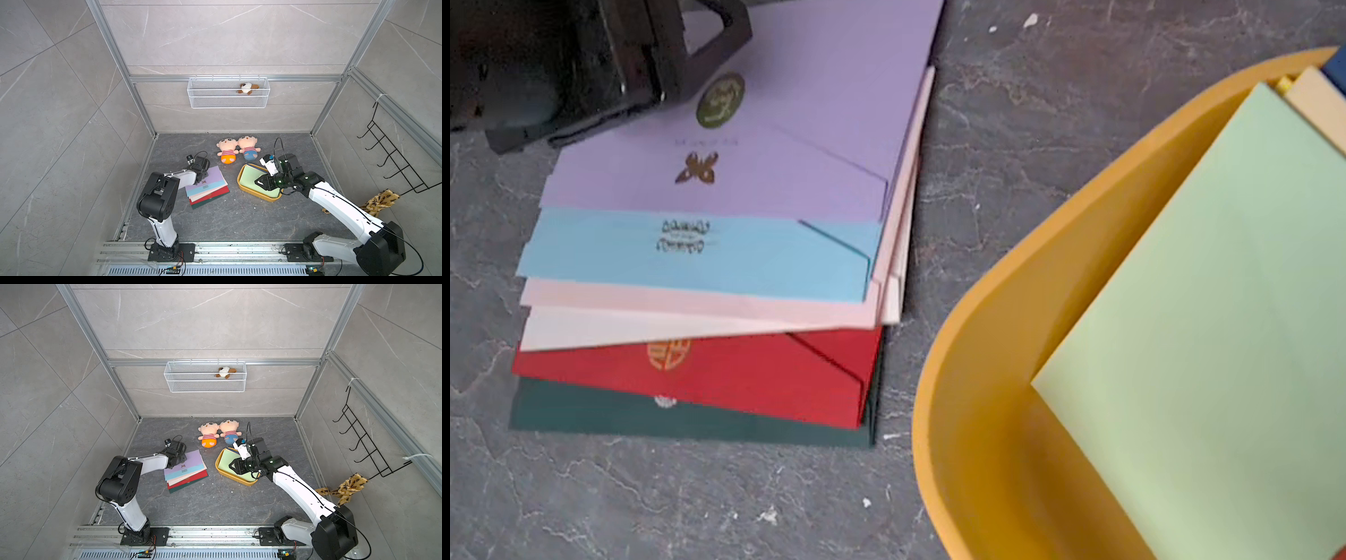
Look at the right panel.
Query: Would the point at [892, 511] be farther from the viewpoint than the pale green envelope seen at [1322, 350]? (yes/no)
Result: Yes.
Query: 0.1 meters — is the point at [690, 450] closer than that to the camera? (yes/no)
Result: No.
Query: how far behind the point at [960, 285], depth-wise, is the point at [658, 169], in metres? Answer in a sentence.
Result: It's 0.103 meters deeper.
